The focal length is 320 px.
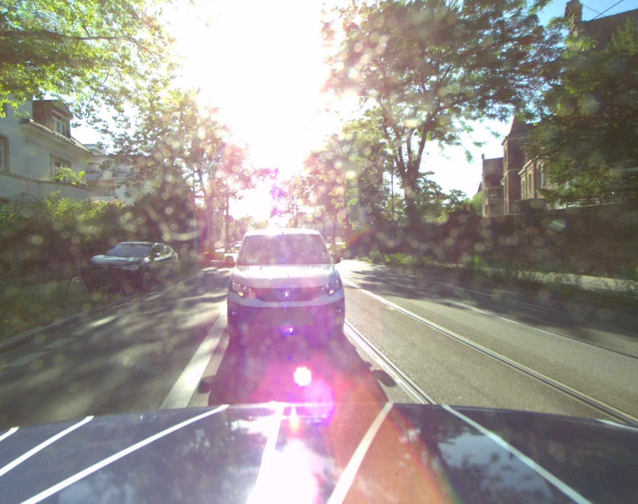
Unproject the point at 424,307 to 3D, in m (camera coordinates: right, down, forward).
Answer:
(2.53, 1.35, 8.34)

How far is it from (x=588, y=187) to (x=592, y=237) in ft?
32.2

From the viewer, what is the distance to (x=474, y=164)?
17925 mm

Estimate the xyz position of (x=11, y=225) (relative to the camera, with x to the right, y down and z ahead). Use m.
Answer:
(-10.60, -0.89, 9.74)

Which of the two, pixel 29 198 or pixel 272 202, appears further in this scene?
pixel 272 202

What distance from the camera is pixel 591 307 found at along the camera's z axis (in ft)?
25.2

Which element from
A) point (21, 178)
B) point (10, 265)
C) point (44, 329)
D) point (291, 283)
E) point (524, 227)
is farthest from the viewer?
point (21, 178)

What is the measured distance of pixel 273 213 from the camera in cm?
7153

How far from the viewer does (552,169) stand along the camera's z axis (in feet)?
64.0

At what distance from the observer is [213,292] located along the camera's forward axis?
10.4 m

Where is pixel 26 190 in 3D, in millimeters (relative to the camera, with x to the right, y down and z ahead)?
(-16184, -3370, 15629)

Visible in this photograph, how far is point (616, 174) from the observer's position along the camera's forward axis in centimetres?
1882

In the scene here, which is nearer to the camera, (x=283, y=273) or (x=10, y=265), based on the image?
(x=283, y=273)

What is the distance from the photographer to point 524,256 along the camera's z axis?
13886mm

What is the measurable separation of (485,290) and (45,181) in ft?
75.4

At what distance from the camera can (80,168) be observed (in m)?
20.7

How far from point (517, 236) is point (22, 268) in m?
18.5

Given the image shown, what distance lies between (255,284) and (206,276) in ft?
36.9

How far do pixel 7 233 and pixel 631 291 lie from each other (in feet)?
54.0

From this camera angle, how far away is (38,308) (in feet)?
20.7

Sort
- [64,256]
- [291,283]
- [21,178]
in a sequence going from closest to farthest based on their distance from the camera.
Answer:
[291,283] → [64,256] → [21,178]

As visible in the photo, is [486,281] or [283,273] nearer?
[283,273]

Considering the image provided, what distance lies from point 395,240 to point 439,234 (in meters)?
6.23
